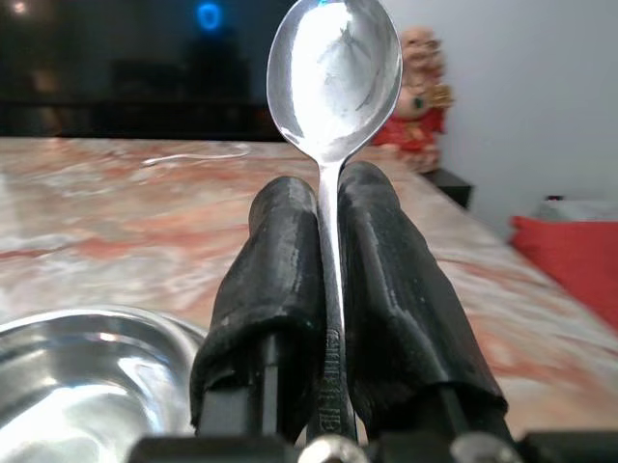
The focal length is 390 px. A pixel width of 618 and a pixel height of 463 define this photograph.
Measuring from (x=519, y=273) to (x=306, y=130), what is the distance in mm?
387

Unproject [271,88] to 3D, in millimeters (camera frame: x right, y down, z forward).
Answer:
(-11, -45, 123)

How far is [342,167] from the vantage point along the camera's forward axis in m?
0.110

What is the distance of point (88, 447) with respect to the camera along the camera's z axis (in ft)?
0.656

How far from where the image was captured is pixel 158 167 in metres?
0.702

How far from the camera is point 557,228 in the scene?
84.5cm

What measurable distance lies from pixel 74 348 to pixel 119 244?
0.212 m

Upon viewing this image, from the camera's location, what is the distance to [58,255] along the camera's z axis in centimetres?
39.5

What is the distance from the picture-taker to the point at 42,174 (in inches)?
25.02

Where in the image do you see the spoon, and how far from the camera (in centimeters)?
(332,87), 11.7 centimeters

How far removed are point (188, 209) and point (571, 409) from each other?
1.489 feet

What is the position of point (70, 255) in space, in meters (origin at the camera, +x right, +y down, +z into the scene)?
(-0.242, 0.026, 0.396)

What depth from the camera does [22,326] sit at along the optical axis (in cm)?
22.7

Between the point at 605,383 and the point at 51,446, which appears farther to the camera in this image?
the point at 605,383

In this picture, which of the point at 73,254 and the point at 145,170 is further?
the point at 145,170

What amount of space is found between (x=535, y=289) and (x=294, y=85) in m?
0.374

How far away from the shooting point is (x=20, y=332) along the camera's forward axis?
8.87 inches

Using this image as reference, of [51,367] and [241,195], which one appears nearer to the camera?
[51,367]
